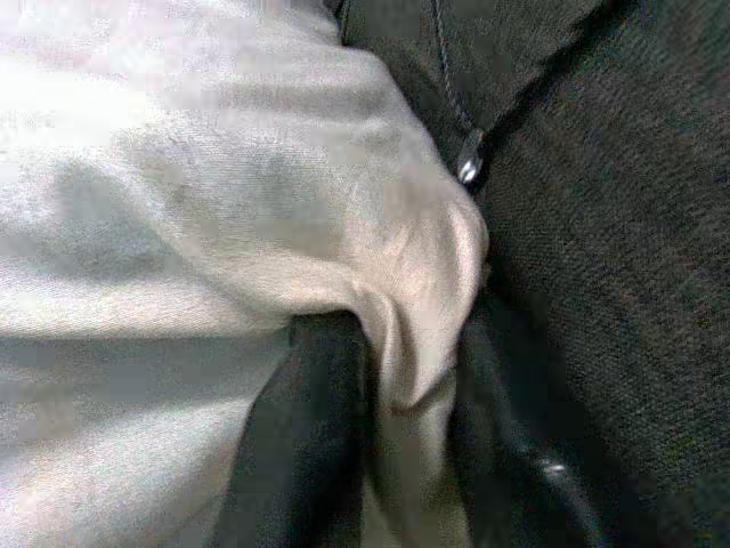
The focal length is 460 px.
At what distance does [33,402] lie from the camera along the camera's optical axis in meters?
0.081

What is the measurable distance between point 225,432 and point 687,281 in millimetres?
80

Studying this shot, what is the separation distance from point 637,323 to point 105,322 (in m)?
0.089

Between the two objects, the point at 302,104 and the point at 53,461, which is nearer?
the point at 53,461

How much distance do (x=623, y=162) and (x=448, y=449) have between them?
5.7cm

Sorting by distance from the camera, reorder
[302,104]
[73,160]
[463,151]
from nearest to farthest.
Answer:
[73,160], [302,104], [463,151]

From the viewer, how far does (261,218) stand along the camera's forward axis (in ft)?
0.251

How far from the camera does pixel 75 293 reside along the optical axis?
0.076 m

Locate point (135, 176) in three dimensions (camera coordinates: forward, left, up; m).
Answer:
(0.071, 0.035, 0.014)

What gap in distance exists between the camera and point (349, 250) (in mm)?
81

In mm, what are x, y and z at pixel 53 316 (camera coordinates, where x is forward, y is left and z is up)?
(74, 50, -8)

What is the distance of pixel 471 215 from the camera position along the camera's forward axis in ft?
0.304

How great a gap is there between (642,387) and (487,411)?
34 mm

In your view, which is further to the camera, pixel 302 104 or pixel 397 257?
pixel 302 104

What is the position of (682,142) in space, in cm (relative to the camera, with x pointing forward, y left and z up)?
(7.1, -4.9, 1.9)

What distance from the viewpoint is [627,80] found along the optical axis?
7.9 cm

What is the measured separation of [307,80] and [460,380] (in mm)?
79

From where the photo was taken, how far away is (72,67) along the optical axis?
4.10 inches

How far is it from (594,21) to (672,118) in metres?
0.025

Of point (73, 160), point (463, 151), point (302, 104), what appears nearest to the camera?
point (73, 160)

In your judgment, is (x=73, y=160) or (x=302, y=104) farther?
(x=302, y=104)

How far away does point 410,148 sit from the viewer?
10.2 centimetres

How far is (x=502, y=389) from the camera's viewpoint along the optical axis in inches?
2.46
